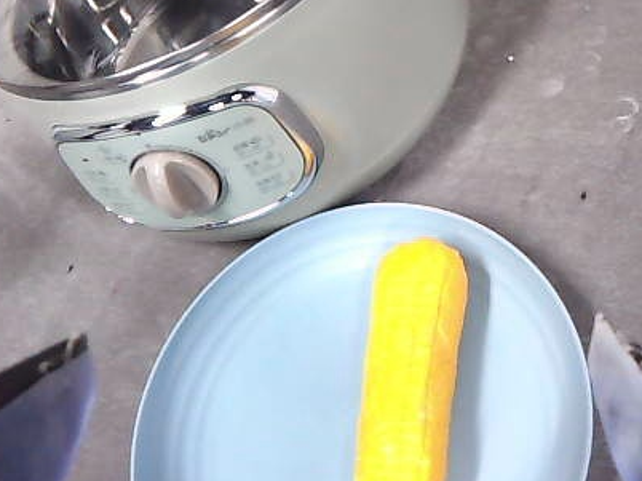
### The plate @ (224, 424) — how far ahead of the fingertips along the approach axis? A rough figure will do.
16 centimetres

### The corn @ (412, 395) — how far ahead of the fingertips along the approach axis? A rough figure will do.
12 centimetres

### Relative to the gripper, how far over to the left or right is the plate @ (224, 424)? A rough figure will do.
left 6 centimetres

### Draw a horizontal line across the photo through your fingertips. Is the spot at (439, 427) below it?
yes

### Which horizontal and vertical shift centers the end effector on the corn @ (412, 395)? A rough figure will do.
right 3 centimetres, down 9 centimetres

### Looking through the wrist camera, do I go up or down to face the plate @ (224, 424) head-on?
down

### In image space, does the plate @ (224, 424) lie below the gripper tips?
yes

